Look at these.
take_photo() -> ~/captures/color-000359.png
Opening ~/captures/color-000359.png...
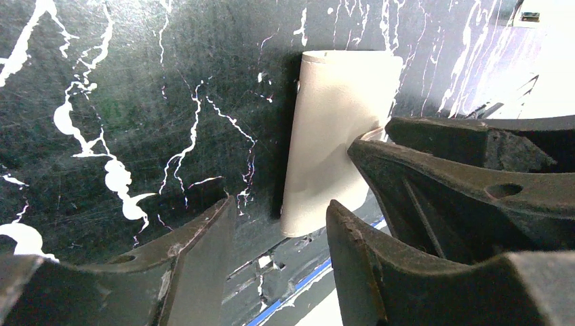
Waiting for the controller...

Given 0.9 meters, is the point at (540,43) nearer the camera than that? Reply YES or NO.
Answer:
YES
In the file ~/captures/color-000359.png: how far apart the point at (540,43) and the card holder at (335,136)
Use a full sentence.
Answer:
The estimated distance from the card holder at (335,136) to the point at (540,43) is 0.555 meters.
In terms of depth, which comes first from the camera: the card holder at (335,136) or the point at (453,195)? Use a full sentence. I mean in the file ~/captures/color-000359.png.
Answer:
Of the card holder at (335,136) and the point at (453,195), the lower depth value goes to the point at (453,195).
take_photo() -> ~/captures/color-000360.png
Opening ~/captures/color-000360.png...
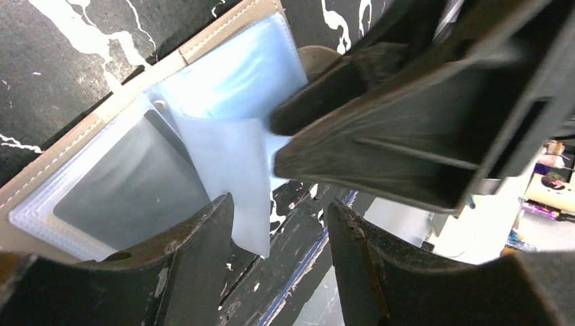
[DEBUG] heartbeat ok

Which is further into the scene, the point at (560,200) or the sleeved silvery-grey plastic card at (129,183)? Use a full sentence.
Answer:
Measured from the camera, the farther of the point at (560,200) and the sleeved silvery-grey plastic card at (129,183) is the point at (560,200).
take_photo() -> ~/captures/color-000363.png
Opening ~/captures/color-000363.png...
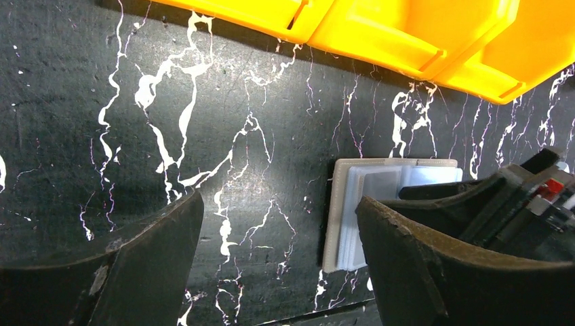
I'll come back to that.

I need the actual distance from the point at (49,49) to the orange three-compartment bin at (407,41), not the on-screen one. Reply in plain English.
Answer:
Straight-line distance, the point at (49,49) to the orange three-compartment bin at (407,41): 0.222 meters.
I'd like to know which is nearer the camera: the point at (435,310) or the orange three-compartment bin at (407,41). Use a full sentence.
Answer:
Between the orange three-compartment bin at (407,41) and the point at (435,310), the nearer to the camera turns out to be the point at (435,310).
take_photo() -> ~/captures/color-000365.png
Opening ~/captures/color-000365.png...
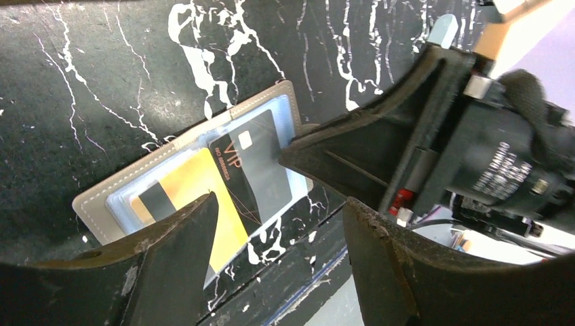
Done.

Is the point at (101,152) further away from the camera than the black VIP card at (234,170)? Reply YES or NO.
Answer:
NO
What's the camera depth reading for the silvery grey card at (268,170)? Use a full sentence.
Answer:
The picture puts the silvery grey card at (268,170) at a depth of 0.221 meters.
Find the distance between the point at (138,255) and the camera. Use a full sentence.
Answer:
From the lens, the point at (138,255) is about 0.074 meters away.
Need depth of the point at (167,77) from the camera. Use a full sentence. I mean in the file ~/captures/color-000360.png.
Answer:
The estimated depth of the point at (167,77) from the camera is 0.133 meters.
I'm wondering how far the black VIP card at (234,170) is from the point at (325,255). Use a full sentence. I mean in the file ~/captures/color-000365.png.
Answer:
distance from the point at (325,255) to the black VIP card at (234,170) is roughly 0.190 meters
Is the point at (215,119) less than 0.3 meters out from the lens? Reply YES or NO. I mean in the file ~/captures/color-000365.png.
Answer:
YES
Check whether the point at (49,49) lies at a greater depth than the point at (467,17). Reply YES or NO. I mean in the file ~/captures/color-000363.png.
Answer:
NO
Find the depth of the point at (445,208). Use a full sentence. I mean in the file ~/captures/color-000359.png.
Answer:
The point at (445,208) lies at roughly 0.122 meters from the camera.
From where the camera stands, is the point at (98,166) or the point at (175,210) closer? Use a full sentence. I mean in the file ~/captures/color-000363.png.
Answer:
Checking the point at (98,166) against the point at (175,210), the one with less depth is the point at (175,210).
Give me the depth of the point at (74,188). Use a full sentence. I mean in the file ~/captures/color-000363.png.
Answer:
Measured from the camera, the point at (74,188) is 0.175 meters away.
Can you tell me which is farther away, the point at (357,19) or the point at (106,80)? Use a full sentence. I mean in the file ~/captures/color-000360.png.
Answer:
Measured from the camera, the farther of the point at (357,19) and the point at (106,80) is the point at (357,19).
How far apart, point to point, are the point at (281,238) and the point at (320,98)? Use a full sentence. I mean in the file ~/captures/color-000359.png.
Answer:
Measured point to point, the point at (281,238) and the point at (320,98) are 0.102 meters apart.
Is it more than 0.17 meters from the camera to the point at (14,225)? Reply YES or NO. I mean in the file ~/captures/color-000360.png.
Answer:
NO
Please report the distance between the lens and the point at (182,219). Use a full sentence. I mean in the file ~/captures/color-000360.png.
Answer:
The camera sees the point at (182,219) at a depth of 0.164 meters.
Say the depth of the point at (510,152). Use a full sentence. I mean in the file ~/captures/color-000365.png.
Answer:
Judging by eye, the point at (510,152) is 0.147 meters from the camera.
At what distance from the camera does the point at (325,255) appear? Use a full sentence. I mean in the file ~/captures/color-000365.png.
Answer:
From the lens, the point at (325,255) is about 0.338 meters away.
